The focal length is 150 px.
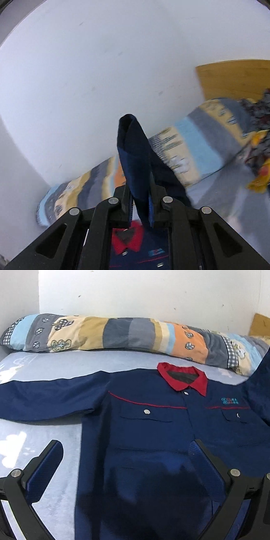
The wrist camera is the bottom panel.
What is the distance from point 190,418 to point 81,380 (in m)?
0.320

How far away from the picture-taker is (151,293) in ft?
2.743

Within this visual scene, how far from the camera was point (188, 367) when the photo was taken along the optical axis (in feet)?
1.735

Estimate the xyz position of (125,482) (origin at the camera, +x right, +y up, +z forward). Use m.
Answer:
(-0.013, -0.121, 0.209)

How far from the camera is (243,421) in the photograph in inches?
13.11

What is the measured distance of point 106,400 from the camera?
30.9 centimetres

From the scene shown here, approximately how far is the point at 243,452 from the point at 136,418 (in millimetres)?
265

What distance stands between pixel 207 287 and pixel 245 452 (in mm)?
1170

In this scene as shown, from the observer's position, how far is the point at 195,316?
95.1 centimetres

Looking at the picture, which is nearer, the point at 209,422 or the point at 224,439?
the point at 224,439

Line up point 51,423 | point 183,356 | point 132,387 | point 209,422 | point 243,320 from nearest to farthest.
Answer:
point 51,423
point 209,422
point 132,387
point 183,356
point 243,320

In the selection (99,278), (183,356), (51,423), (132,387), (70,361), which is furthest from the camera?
(99,278)

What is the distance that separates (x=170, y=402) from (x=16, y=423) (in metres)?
0.387

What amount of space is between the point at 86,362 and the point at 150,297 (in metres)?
0.759

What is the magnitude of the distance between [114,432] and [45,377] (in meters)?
0.327

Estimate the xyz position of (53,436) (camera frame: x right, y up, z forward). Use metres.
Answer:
(-0.164, -0.067, 0.265)

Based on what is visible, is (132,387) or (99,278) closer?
(132,387)

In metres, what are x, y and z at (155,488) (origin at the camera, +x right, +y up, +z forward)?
(0.034, -0.131, 0.205)

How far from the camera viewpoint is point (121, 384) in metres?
0.392

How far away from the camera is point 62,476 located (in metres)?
0.206

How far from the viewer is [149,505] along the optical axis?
0.596 ft

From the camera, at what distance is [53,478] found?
0.655ft

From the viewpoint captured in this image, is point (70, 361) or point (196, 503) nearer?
point (196, 503)
